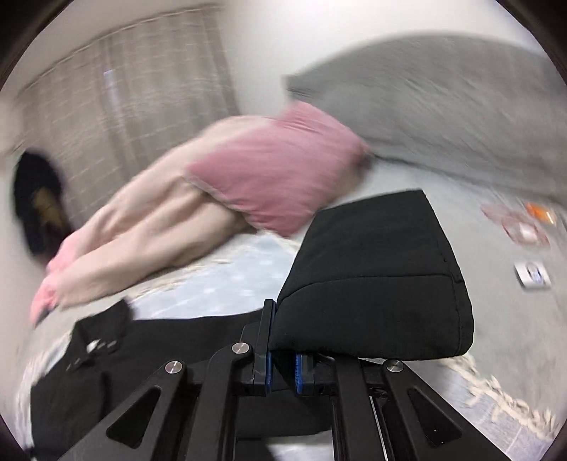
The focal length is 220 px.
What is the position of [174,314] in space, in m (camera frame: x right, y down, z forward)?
(-0.229, 0.138, 0.400)

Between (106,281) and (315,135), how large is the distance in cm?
82.3

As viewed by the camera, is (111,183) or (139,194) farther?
(111,183)

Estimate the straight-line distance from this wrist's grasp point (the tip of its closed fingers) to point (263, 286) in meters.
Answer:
0.296

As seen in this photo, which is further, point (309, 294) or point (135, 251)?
point (135, 251)

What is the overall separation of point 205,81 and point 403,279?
7.670 ft

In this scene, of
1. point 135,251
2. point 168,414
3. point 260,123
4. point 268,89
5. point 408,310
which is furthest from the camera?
point 268,89

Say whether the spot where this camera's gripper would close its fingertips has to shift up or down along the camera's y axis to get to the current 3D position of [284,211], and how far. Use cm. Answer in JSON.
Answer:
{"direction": "up", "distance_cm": 12.8}

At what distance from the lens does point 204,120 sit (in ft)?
5.694

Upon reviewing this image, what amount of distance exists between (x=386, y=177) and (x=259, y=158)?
1.541 feet

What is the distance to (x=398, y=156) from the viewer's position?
780 millimetres

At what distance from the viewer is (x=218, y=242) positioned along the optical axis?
1.910 feet

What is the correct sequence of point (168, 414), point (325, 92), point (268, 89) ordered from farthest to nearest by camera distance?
point (268, 89) → point (325, 92) → point (168, 414)

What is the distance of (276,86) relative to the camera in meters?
1.375

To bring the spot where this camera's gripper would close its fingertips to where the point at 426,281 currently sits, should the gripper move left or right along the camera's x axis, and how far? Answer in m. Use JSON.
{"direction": "right", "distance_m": 0.060}

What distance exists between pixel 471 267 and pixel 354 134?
2.154 ft

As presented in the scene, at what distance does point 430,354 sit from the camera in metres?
0.063

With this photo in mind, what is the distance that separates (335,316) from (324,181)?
1.893ft

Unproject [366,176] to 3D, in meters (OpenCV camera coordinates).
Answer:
(0.316, -0.277, 0.769)

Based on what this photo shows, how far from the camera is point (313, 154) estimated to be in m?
0.616

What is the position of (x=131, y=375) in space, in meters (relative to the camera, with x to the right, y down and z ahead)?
(-0.274, 0.228, 0.269)

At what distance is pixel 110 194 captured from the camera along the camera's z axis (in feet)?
5.012

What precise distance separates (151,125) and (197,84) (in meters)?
0.578

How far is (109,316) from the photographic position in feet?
1.355

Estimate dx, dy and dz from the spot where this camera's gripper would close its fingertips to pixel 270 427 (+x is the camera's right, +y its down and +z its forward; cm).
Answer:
(-1.6, 16.6, 5.6)

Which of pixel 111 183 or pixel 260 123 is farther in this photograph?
pixel 111 183

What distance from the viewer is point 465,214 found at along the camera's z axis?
17.02 inches
